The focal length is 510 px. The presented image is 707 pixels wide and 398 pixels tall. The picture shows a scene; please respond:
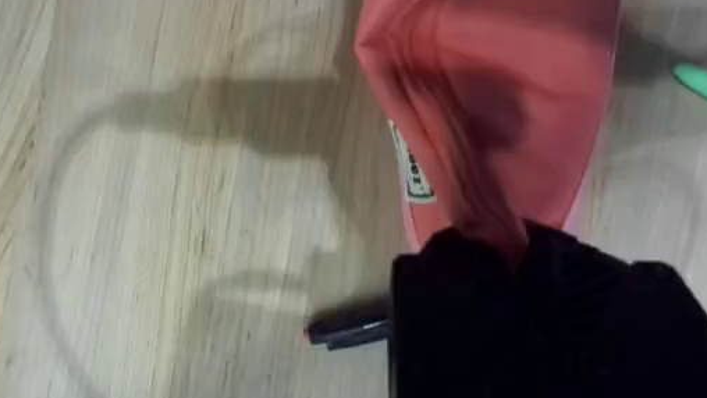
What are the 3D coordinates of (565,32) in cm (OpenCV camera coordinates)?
(8.8, -6.9, 20.5)

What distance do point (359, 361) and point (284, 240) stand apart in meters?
0.071

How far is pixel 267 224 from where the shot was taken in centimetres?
24.5

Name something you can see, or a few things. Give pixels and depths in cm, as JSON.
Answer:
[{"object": "pink pouch", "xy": [493, 66], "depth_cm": 19.9}]

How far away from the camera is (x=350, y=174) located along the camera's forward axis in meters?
0.246

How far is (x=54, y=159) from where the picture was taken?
23.8 centimetres

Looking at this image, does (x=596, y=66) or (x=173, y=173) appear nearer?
(x=596, y=66)

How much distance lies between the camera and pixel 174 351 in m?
0.247

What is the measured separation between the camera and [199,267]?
0.803 ft

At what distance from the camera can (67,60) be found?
9.26 inches

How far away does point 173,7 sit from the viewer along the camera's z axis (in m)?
0.236

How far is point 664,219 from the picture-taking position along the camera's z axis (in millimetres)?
256

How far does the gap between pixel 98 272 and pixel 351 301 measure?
0.119m

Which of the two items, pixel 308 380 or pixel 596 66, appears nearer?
pixel 596 66

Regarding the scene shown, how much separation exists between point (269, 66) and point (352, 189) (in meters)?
0.070

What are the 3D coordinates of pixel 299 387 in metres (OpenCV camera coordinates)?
(-0.026, 0.093, 0.251)

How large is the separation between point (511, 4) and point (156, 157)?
0.559 feet
